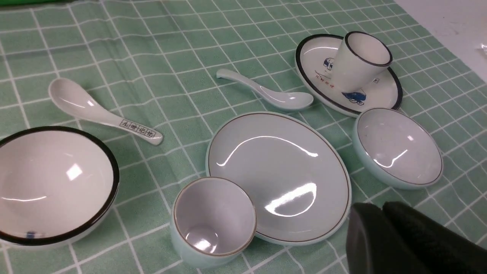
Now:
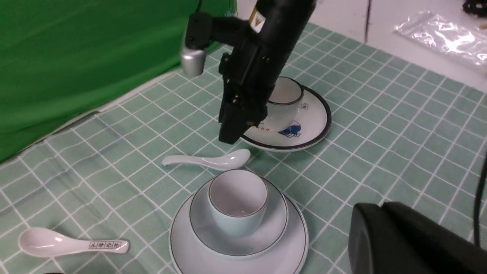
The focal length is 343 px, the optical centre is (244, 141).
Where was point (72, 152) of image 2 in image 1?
[125, 24]
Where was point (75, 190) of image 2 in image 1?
[118, 62]
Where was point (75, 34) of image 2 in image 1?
out of view
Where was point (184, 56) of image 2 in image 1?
moved
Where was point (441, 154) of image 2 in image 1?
out of view
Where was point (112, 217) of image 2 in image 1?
[151, 105]
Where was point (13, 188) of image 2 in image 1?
[53, 34]
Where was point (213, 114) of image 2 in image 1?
[279, 49]
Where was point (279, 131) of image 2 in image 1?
[343, 92]
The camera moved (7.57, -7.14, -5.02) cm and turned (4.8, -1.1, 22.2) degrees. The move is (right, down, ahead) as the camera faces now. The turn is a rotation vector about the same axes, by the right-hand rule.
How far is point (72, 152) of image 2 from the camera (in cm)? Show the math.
Same point in image 1: (125, 24)
Lens distortion: small
With the camera's turn undone = (125, 24) rotated by (-4.8, 1.1, -22.2) degrees = (105, 106)
Parallax in y = 106 - 152 = -46 px
Pixels from centre = 106 - 141 = -35 px
Depth = (focal length × move down - pixels from centre × move ahead) / parallax = (343 × (-7.14) - (-35) × (-5.02)) / (-46) = (-2449.02 - 175.7) / (-46) = -2624.72 / (-46) = 57.1 cm
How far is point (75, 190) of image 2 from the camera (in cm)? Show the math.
Same point in image 1: (118, 62)
Lens distortion: small
With the camera's turn undone = (118, 62) rotated by (-4.8, 1.1, -22.2) degrees = (112, 142)
Parallax in y = 142 - 190 = -48 px
Pixels from centre = 142 - 141 = 1 px
Depth = (focal length × move down - pixels from centre × move ahead) / parallax = (343 × (-7.14) - 1 × (-5.02)) / (-48) = (-2449.02 - (-5.02)) / (-48) = -2444 / (-48) = 50.9 cm
